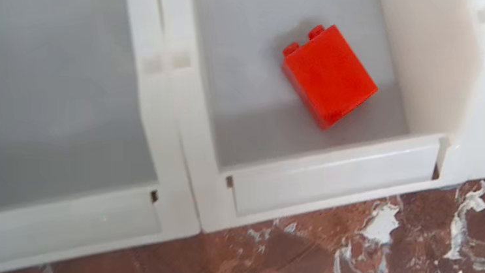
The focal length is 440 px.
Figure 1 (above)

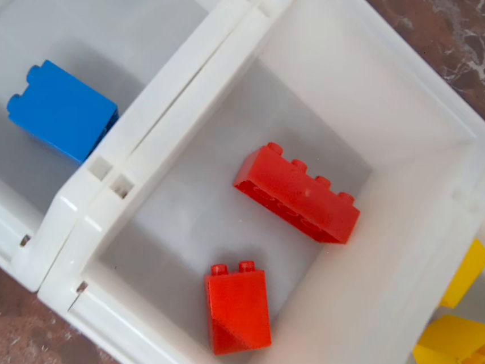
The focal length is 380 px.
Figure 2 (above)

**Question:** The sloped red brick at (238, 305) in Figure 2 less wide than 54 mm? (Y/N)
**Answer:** Y

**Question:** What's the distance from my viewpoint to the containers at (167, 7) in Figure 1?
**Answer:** about 153 mm

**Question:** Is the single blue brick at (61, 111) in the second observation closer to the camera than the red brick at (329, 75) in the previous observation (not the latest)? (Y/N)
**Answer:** Y

